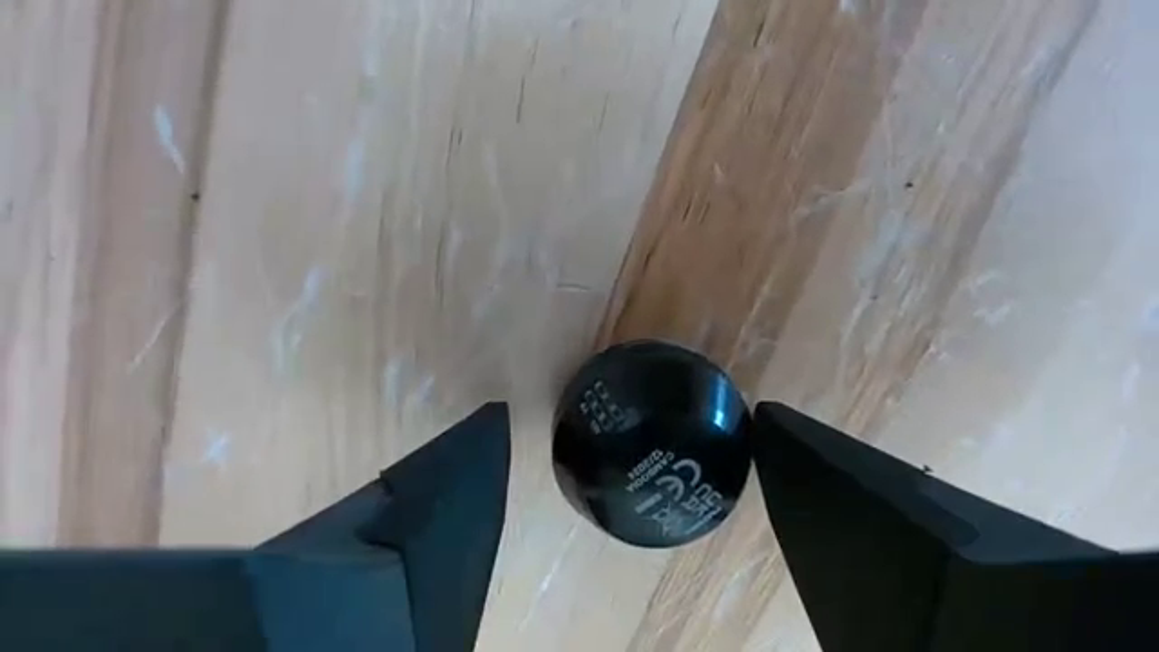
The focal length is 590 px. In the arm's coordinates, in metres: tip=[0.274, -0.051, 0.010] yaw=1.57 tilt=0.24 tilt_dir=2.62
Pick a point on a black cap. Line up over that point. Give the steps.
Black cap: at (651, 444)
Spot straight below the gripper: (637, 432)
Gap right in the picture ≈ -0.002 m
Gap up in the picture ≈ 0.003 m
Picture right, in the arm's axes = (cos(yaw), sin(yaw)) = (cos(1.57), sin(1.57)) = (0.001, 1.000)
Picture up, in the arm's axes = (-sin(yaw), cos(yaw)) = (-1.000, 0.001)
Move = gap right × picture right + gap up × picture up = -0.002 × (0.001, 1.000) + 0.003 × (-1.000, 0.001) = (-0.003, -0.002) m
New position = tip + move = (0.274, -0.051) + (-0.003, -0.002) = (0.271, -0.053) m
Distance to move = √((-0.003)² + (-0.002)²) = 0.004 m
Lined up before the move (within 0.02 m)? 0.004 < 0.02, so yes
